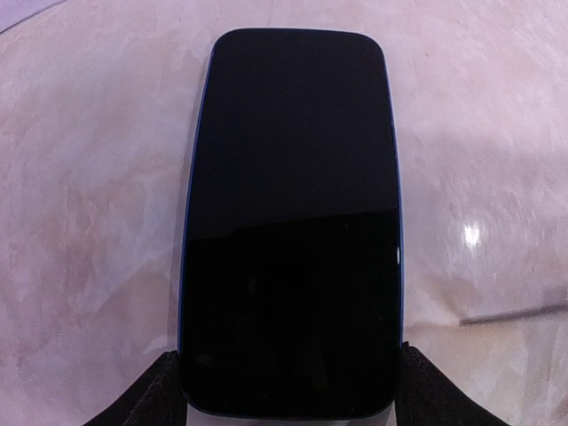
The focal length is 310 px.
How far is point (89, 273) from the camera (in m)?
0.105
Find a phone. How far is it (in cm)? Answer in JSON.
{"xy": [290, 319], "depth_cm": 9.3}
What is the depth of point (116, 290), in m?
0.104
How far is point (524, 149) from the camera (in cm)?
11.3
